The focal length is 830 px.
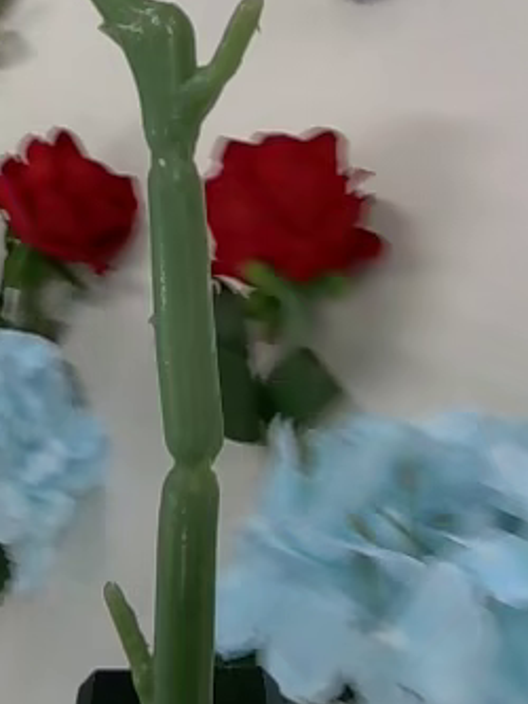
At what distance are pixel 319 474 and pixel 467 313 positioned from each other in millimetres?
107

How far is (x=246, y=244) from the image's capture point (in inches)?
13.41

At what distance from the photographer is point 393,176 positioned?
38.6cm

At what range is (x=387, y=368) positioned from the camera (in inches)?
14.28

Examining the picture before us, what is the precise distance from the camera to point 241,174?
1.128 ft

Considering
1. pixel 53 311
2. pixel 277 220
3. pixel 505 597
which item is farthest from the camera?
pixel 53 311

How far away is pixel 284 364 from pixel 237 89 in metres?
0.182

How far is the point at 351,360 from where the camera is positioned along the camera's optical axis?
1.224 ft

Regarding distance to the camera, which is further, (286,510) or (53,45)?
(53,45)

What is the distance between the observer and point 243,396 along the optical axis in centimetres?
35.8

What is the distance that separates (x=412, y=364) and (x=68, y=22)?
388 millimetres

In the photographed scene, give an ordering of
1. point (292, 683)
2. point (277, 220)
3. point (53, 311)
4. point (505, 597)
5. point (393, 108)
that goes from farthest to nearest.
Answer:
point (53, 311)
point (393, 108)
point (277, 220)
point (292, 683)
point (505, 597)

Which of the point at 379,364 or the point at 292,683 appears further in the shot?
the point at 379,364

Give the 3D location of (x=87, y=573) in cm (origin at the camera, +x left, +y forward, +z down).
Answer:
(9.0, 42.6, 11.3)

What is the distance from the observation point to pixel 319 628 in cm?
26.1

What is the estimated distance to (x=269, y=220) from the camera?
13.23 inches

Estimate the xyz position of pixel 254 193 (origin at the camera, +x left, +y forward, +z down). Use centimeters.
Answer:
(0.4, 33.9, -6.5)

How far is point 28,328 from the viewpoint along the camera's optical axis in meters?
0.489

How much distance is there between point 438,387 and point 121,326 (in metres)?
0.188

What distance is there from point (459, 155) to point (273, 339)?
11.7cm

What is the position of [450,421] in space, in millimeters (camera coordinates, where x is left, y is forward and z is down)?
(-72, 337, 26)

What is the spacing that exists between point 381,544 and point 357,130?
8.53 inches
